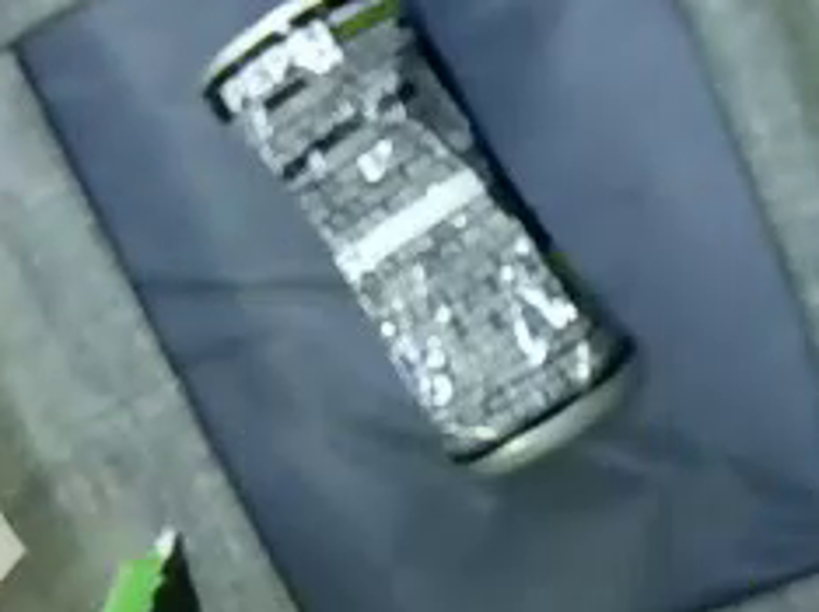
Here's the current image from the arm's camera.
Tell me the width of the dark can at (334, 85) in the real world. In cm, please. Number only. 4.1
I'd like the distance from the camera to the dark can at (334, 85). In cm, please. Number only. 27.4
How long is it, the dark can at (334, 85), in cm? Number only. 11.5
